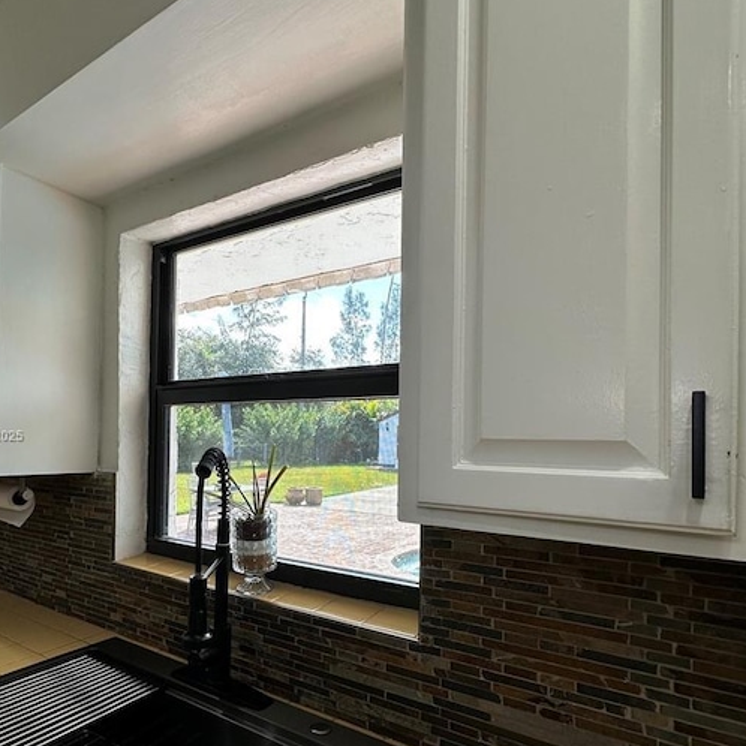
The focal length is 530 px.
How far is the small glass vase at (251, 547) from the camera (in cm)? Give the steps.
Opposite edges: (254, 513), (254, 596)
True span ≈ 19.6 cm
Apparent span = 596 - 513 = 83 px
Depth = focal length · true span / apparent span = 530 · 19.6 / 83 = 125.2 cm
